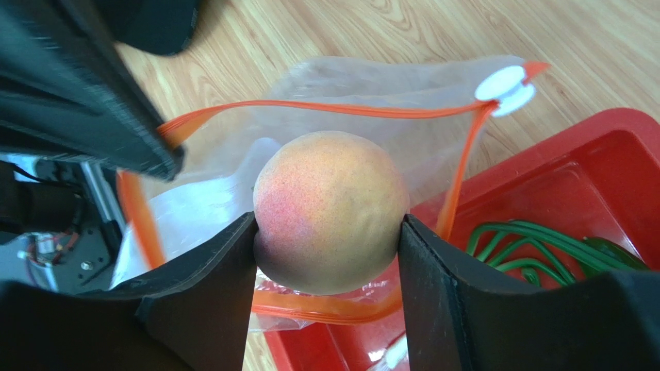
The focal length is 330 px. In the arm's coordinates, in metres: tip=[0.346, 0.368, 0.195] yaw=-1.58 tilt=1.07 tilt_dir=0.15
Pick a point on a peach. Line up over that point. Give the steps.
Peach: pixel (329, 205)
Where the gripper would land: (324, 222)
Gap right in the image ≈ 0.012 m
Gap up in the image ≈ 0.005 m
Image right, in the arm's axes = (cos(yaw), sin(yaw)) = (cos(-1.58), sin(-1.58)) = (-0.009, -1.000)
Image up, in the arm's axes = (-sin(yaw), cos(yaw)) = (1.000, -0.009)
Move = gap right × image right + gap up × image up = 0.012 × (-0.009, -1.000) + 0.005 × (1.000, -0.009) = (0.005, -0.012) m
Goal = tip + move = (0.346, 0.368) + (0.005, -0.012) = (0.351, 0.356) m
Distance to move = √(0.005² + (-0.012)²) = 0.013 m
Lined up already (within 0.02 m)? 0.013 < 0.02, so yes
